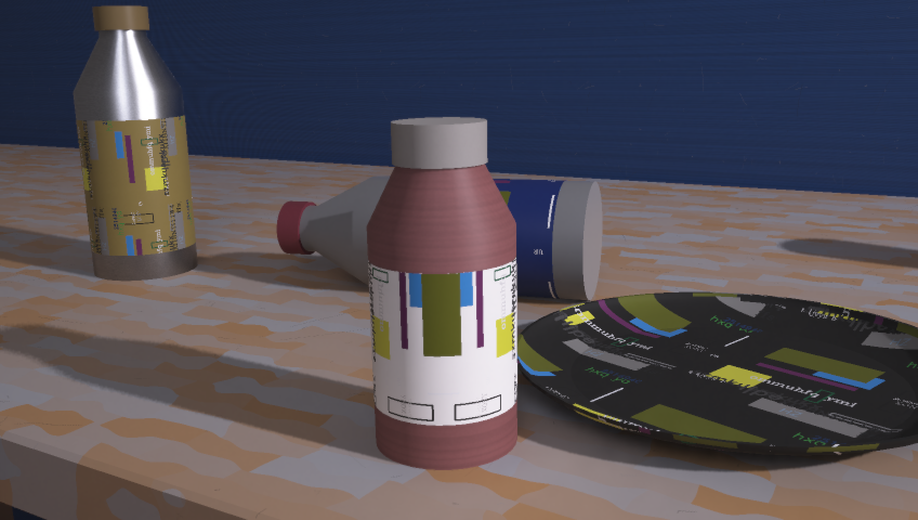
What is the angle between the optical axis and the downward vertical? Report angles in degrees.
77
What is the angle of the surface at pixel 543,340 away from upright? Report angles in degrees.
65
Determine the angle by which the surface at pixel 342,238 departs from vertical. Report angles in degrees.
2
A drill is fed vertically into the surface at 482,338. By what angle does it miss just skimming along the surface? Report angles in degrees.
0
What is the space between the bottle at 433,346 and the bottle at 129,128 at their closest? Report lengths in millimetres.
263
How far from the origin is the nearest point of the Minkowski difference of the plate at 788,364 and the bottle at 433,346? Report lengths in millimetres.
10
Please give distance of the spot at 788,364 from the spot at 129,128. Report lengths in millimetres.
368
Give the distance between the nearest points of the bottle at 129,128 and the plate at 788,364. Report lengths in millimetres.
251
